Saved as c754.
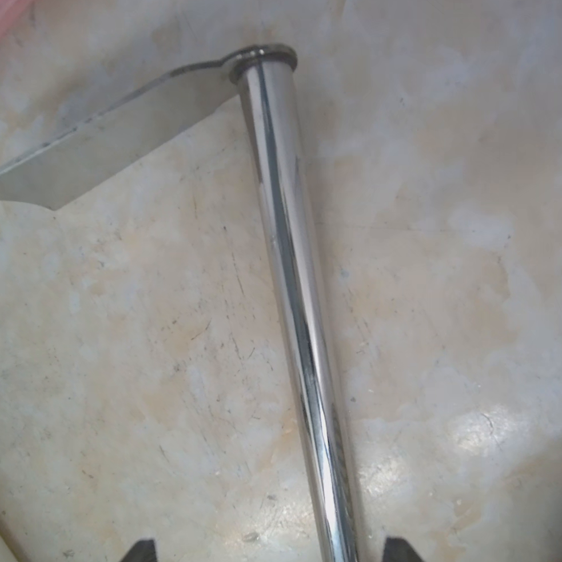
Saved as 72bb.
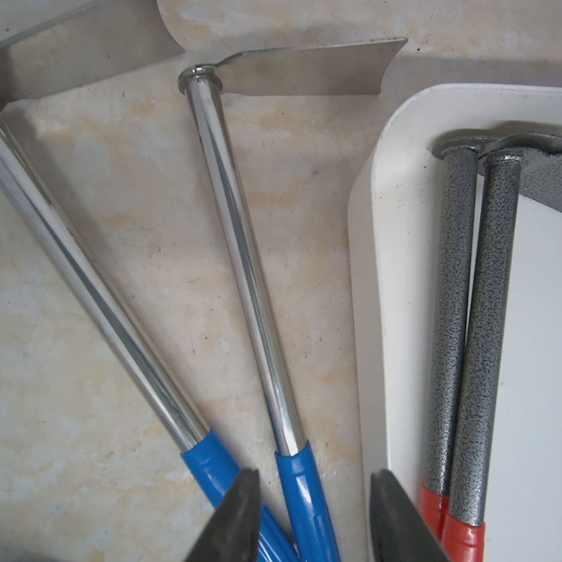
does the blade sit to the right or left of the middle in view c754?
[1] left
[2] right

[1]

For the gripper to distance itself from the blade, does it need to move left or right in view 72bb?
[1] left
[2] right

[2]

